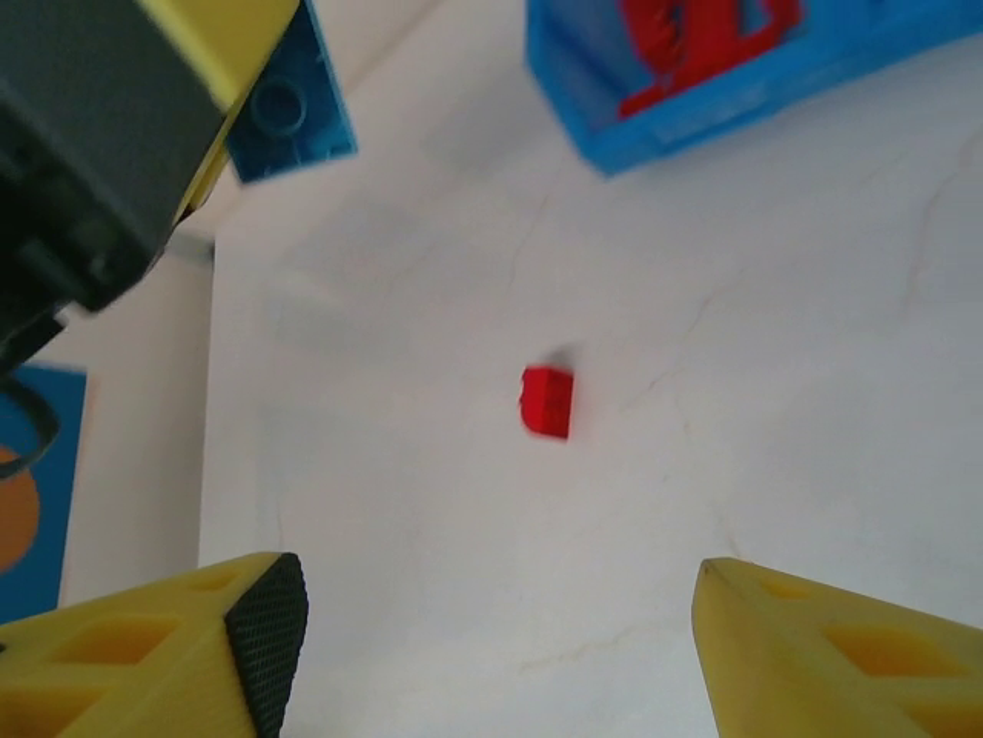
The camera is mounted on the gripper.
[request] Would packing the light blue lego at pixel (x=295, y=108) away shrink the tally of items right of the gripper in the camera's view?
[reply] No.
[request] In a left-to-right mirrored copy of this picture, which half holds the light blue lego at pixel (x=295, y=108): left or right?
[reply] Right.
